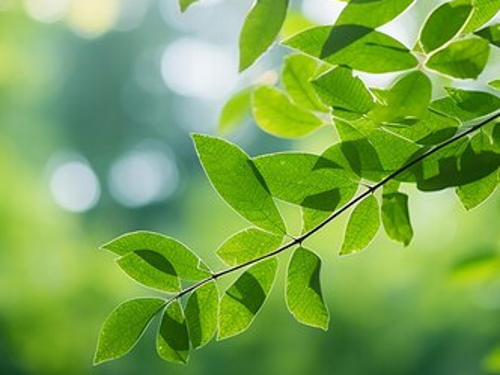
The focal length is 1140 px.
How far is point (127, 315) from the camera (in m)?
0.50
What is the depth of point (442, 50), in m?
0.50
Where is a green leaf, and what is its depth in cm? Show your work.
Pixel: (354, 48)
Edge pixels: (288, 39), (416, 60)
Apparent span = sqrt((416 - 288)^2 + (60 - 39)^2) = 130 px
Actual span: about 5.5 cm
Distance = focal length * actual span / apparent span = 1140 * 5.5 / 130 = 48.2 cm
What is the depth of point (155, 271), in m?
0.50
